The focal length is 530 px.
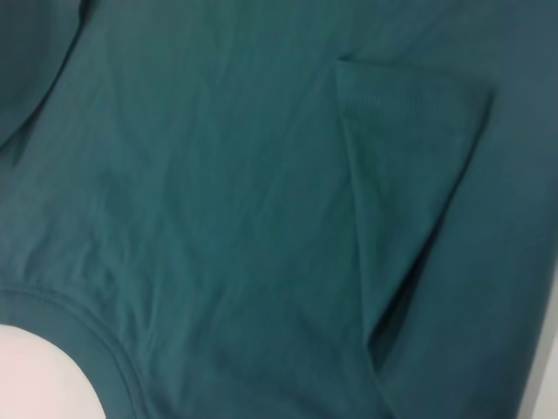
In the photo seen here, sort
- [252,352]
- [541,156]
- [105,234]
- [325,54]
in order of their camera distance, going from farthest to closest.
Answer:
1. [105,234]
2. [325,54]
3. [252,352]
4. [541,156]

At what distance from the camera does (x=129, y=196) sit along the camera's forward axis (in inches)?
12.98

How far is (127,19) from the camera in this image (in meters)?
0.392

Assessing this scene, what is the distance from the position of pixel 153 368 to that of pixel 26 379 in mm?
106

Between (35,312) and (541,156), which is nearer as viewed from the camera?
(541,156)

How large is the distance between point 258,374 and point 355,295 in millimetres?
60

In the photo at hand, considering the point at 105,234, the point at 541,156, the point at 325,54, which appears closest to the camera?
the point at 541,156

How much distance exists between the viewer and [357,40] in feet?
0.927

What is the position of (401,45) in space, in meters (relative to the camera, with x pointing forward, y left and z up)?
(0.268, -0.059, 0.084)

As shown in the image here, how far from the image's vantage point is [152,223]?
313mm

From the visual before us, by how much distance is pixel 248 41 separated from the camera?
323 mm

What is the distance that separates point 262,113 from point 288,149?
0.032 m

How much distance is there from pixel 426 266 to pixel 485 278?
23mm

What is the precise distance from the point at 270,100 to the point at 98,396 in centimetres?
19.2

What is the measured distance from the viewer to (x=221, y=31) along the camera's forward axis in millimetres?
338

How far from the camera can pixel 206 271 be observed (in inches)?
11.13

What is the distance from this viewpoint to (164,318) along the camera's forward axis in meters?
0.287

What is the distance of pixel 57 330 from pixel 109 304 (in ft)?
0.147

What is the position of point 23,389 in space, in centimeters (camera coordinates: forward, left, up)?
(33.0, 16.1, -11.0)

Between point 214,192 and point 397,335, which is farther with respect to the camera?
point 214,192

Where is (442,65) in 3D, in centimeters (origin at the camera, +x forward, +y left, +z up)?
(25.3, -7.5, 7.0)

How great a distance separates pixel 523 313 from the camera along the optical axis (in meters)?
0.205

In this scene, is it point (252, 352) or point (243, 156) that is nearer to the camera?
point (252, 352)
